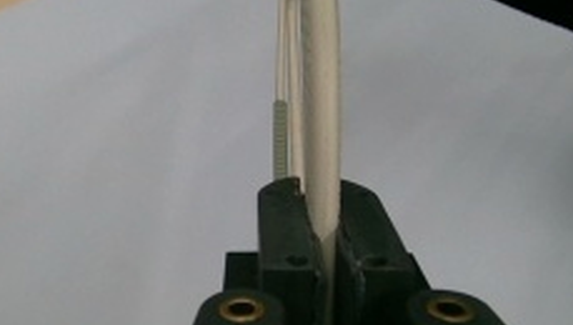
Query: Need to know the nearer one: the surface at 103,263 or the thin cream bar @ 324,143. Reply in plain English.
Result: The thin cream bar @ 324,143 is the nearer one.
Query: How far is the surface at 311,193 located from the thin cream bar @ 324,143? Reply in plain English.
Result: About 1 centimetre.
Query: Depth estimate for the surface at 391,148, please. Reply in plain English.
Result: Depth: 37 centimetres.
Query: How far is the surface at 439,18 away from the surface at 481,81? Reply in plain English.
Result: Best guess: 9 centimetres.
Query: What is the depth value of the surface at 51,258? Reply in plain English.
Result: That's 28 centimetres.
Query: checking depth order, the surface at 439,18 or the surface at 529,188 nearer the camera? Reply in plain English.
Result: Should be the surface at 529,188.
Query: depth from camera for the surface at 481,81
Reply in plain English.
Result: That's 44 centimetres.
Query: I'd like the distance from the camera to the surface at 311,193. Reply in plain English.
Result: Looks like 9 centimetres.
